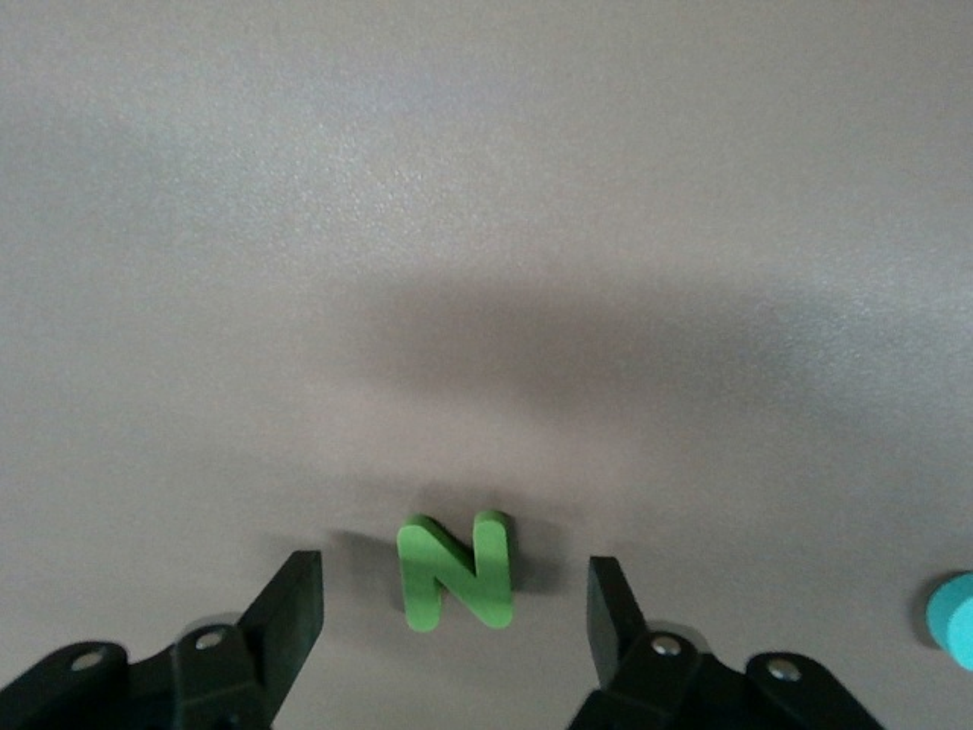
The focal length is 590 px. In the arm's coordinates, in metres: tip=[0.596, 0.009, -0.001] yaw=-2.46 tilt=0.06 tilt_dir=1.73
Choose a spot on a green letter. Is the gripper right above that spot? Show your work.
Green letter: at (434, 561)
Where the gripper would land: (454, 594)
Gap right in the image ≈ -0.005 m
Gap up in the image ≈ 0.012 m
Image right, in the arm's axes = (cos(yaw), sin(yaw)) = (cos(-2.46), sin(-2.46)) = (-0.777, -0.630)
Image up, in the arm's axes = (-sin(yaw), cos(yaw)) = (0.630, -0.777)
Move = gap right * image right + gap up * image up = -0.005 * (-0.777, -0.630) + 0.012 * (0.630, -0.777) = (0.011, -0.006) m
New position = tip + move = (0.596, 0.009) + (0.011, -0.006) = (0.607, 0.003) m
Distance to move = sqrt(0.011^2 + (-0.006)^2) = 0.013 m
Lined up (within 0.02 m)? 0.013 < 0.02, so yes
